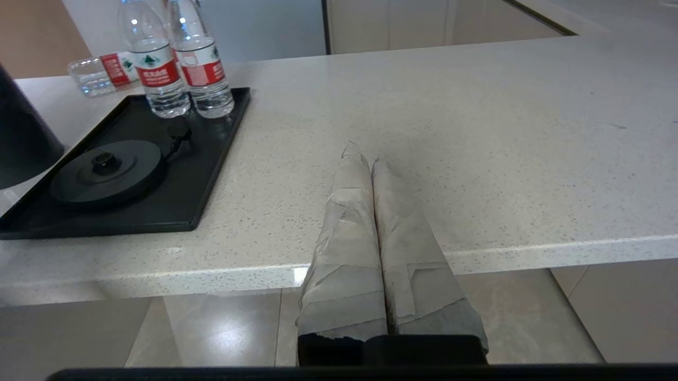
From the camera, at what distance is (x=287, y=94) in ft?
2.116

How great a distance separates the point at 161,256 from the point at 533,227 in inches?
16.01

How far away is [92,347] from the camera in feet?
3.359

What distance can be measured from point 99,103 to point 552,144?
79.1cm

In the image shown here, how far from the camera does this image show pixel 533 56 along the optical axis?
0.698m

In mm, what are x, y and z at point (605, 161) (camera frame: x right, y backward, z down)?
(346, -442, -40)

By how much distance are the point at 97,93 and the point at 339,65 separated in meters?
0.500

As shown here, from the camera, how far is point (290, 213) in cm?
40.9

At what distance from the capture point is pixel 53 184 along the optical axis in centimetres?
44.1

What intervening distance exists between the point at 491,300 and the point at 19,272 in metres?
1.320

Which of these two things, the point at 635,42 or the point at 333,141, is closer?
the point at 333,141

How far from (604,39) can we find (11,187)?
3.676 feet

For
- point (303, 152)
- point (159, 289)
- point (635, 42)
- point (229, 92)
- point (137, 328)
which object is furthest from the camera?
point (137, 328)

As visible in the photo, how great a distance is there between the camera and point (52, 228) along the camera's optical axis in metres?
0.395

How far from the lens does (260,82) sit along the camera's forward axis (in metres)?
0.689

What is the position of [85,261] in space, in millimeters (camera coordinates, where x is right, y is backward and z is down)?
(-281, -370, 77)

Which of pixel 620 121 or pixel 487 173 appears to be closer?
pixel 487 173

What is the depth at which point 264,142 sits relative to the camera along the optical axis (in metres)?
0.525

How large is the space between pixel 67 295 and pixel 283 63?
586mm

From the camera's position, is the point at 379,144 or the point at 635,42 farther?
the point at 635,42

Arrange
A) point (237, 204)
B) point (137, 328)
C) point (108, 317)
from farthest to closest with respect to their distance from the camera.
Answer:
point (137, 328), point (108, 317), point (237, 204)

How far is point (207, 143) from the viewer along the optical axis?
528mm

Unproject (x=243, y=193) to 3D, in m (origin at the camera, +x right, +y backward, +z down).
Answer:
(-0.125, -0.440, 0.002)
